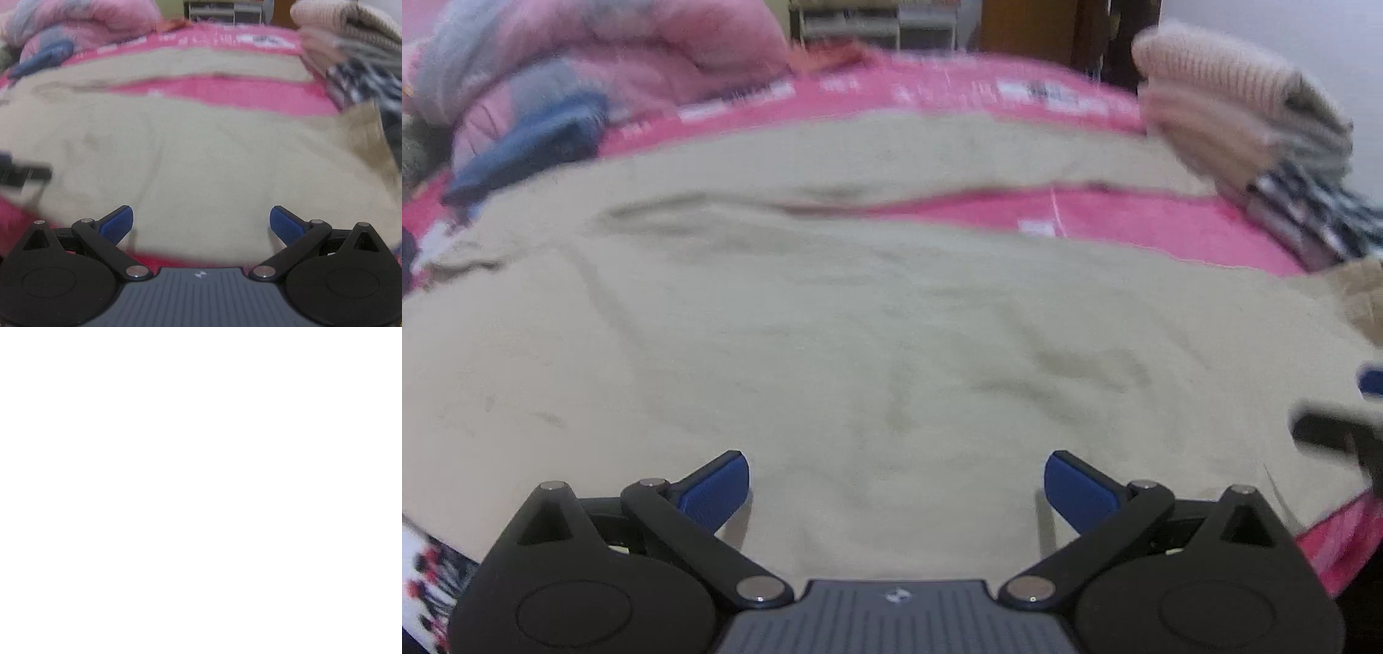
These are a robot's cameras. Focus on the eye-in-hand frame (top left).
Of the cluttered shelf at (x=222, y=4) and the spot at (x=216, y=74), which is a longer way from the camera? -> The cluttered shelf at (x=222, y=4).
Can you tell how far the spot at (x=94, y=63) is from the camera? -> 547mm.
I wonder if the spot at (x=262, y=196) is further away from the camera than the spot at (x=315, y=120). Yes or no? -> No.
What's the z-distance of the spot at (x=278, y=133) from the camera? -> 242mm.
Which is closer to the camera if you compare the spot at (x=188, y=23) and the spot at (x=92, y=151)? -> The spot at (x=92, y=151).
